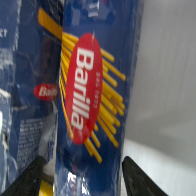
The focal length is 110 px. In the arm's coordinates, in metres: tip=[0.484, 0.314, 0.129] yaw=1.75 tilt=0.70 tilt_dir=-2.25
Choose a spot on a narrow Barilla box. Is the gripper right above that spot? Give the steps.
Narrow Barilla box: at (86, 101)
Spot straight below the gripper: (82, 161)
Error right in the image ≈ 0.007 m
Error up in the image ≈ 0.048 m
Image right, in the arm's axes = (cos(yaw), sin(yaw)) = (cos(1.75), sin(1.75)) = (-0.178, 0.984)
Image up, in the arm's axes = (-sin(yaw), cos(yaw)) = (-0.984, -0.178)
Move = error right × image right + error up × image up = 0.007 × (-0.178, 0.984) + 0.048 × (-0.984, -0.178) = (-0.048, -0.002) m
Goal = tip + move = (0.484, 0.314) + (-0.048, -0.002) = (0.436, 0.312) m
Length of the move = √((-0.048)² + (-0.002)²) = 0.048 m
Lined up (within 0.02 m)? 0.048 ≥ 0.02, so no
